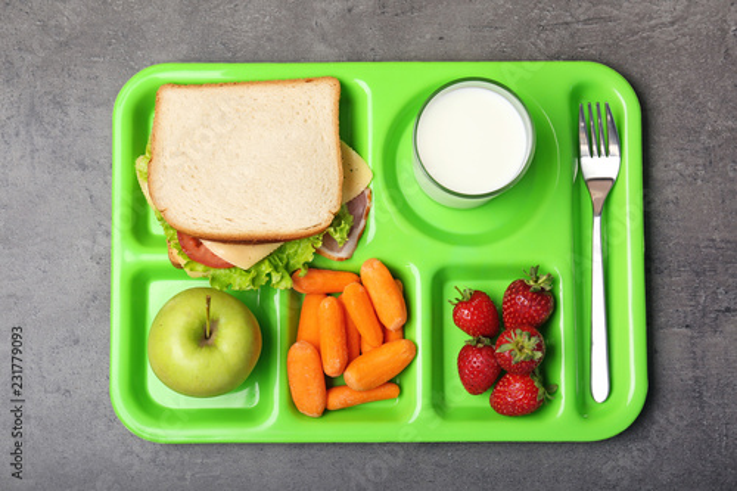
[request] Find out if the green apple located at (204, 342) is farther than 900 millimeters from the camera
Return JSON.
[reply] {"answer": false}
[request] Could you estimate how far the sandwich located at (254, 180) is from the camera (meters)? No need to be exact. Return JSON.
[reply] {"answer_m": 0.56}
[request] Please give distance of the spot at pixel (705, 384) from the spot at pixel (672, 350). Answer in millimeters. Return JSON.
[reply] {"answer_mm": 33}
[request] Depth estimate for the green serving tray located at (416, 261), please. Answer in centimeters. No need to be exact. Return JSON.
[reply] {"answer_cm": 58}
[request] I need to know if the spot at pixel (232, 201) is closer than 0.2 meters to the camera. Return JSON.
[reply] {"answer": false}
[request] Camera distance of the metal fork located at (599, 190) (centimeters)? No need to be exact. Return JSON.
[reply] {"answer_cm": 58}
